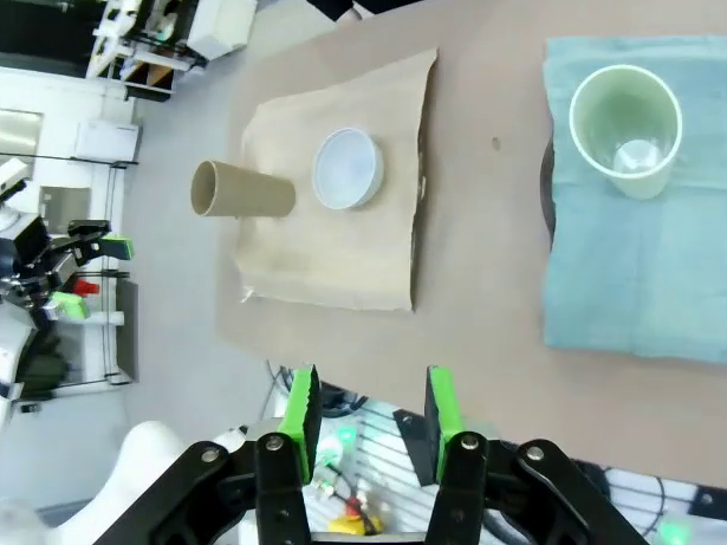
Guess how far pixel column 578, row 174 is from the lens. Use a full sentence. Pixel column 578, row 174 sits 16.3 inches from the camera.
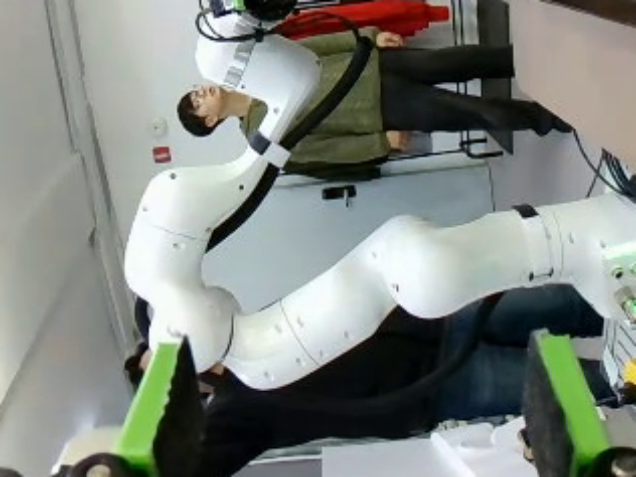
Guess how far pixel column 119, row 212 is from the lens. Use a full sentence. Pixel column 119, row 212 sits 190.4 inches from the camera.
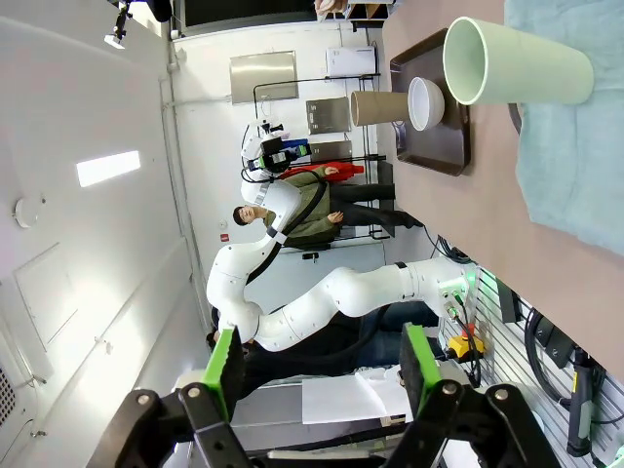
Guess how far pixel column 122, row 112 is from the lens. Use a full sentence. Pixel column 122, row 112 sits 104.2 inches from the camera.
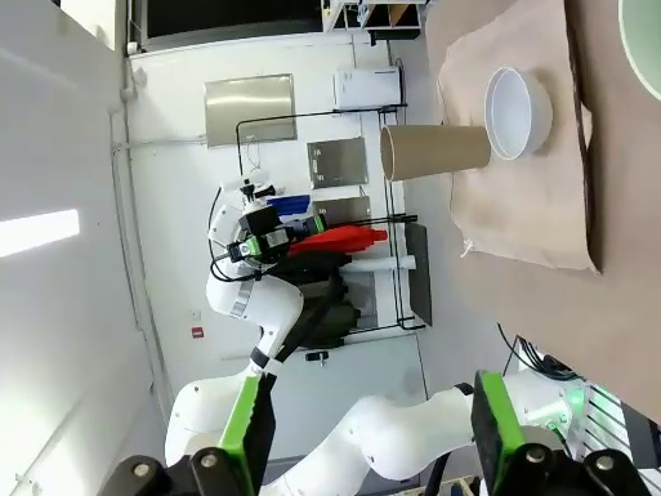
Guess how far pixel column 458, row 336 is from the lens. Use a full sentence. Pixel column 458, row 336 sits 137.4 inches from the camera.
